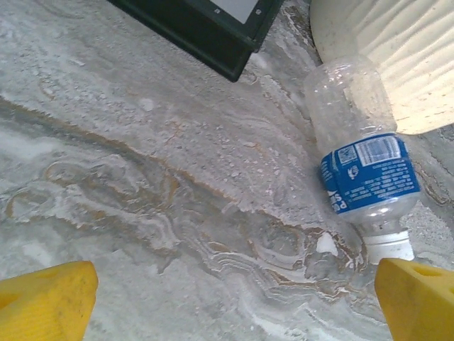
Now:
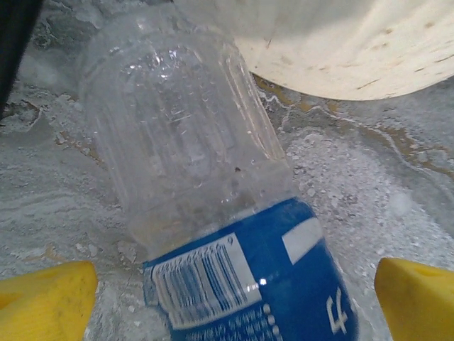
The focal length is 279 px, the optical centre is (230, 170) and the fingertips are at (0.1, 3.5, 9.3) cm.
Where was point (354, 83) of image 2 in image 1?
[397, 116]
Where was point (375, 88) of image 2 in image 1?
[403, 122]
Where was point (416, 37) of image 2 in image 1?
[437, 99]
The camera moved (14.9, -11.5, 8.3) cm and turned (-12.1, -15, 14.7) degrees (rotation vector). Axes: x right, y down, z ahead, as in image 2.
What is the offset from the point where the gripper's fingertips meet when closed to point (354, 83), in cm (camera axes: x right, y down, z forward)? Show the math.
Match in image 1: (397, 116)
Lens distortion: small
Corrected for the turn = (397, 116) rotated by (12.1, 15, -14.7) degrees = (505, -38)
Disparity in x = 505 - 354 = 151 px
Pixels from centre = 505 - 230 = 275 px
Depth = (focal length * move right - pixels from centre * move ahead) / disparity = (279 * 14.9 - 275 * 8.3) / 151 = (4157.1 - 2282.5) / 151 = 1874.6 / 151 = 12.4 cm
Right of the camera = (x - centre x) * depth / focal length = (354 - 230) * 12.4 / 279 = 5.5 cm
Down from the camera = (y - centre y) * depth / focal length = (83 - 170) * 12.4 / 279 = -3.9 cm
Offset = (right, down, depth) - fingertips = (5.5, -3.9, 12.4) - (0.1, 3.5, 9.3) = (5.4, -7.4, 3.1) cm
Between the fingers? no
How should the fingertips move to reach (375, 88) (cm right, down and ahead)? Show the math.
Match in image 1: (403, 122)
Lens distortion: small
Corrected for the turn = (403, 122) rotated by (12.1, 15, -14.7) degrees = (516, -33)
Disparity in x = 516 - 375 = 141 px
Pixels from centre = 516 - 230 = 286 px
Depth = (focal length * move right - pixels from centre * move ahead) / disparity = (279 * 14.9 - 286 * 8.3) / 141 = (4157.1 - 2373.8) / 141 = 1783.3 / 141 = 12.6 cm
Right of the camera = (x - centre x) * depth / focal length = (375 - 230) * 12.6 / 279 = 6.5 cm
Down from the camera = (y - centre y) * depth / focal length = (88 - 170) * 12.6 / 279 = -3.7 cm
Offset = (right, down, depth) - fingertips = (6.5, -3.7, 12.6) - (0.1, 3.5, 9.3) = (6.4, -7.2, 3.3) cm
Between the fingers? no
